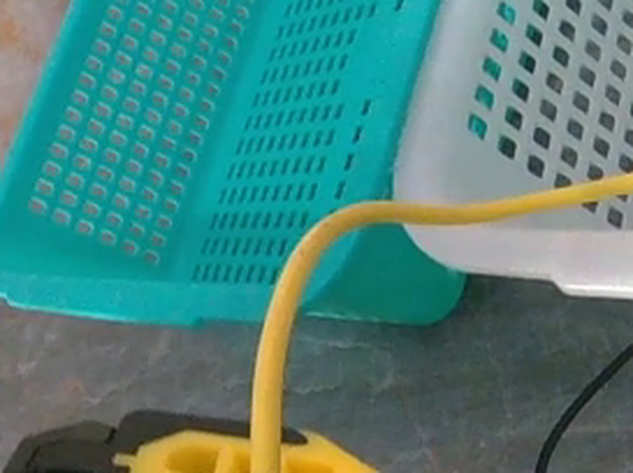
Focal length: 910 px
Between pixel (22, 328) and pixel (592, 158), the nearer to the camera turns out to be pixel (592, 158).
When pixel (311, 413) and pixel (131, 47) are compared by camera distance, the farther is pixel (131, 47).
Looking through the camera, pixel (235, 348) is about 0.451 metres away.
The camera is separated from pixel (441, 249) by 0.257 metres.
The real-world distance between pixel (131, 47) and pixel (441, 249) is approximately 0.297 metres.
